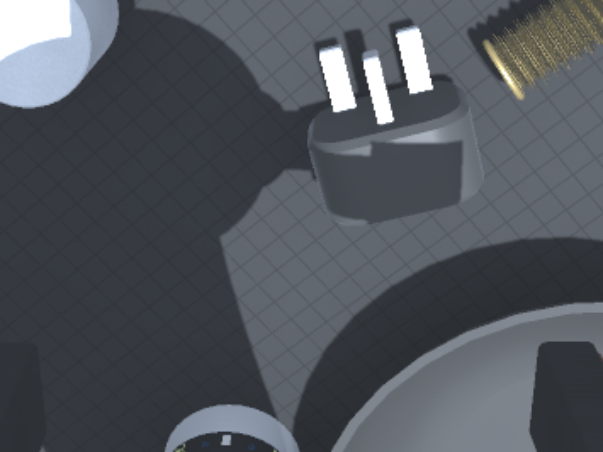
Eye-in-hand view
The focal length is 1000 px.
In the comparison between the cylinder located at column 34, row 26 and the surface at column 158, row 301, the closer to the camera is the cylinder located at column 34, row 26.
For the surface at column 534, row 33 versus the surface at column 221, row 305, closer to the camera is the surface at column 534, row 33.
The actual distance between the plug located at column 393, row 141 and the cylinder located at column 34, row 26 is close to 0.096 m.
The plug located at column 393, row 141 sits 0.259 m from the camera.
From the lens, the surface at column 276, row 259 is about 0.317 m away.
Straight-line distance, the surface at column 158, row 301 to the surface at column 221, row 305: 0.020 m.
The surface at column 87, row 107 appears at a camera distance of 0.298 m.
